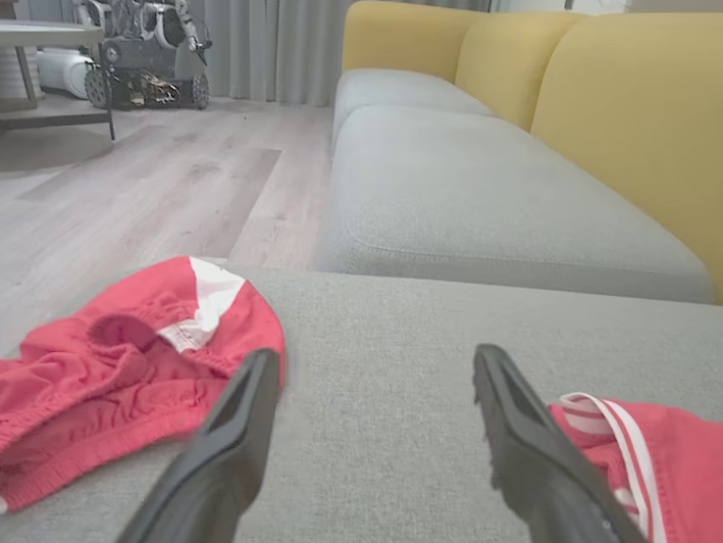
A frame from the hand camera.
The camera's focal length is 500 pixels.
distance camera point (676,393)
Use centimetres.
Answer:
33.5
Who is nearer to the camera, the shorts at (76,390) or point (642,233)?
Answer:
shorts at (76,390)
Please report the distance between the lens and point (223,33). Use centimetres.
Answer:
352.0
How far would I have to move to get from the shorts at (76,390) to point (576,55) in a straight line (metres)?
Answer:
1.453
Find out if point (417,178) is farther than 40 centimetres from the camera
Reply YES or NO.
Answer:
YES
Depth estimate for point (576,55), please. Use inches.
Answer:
53.2
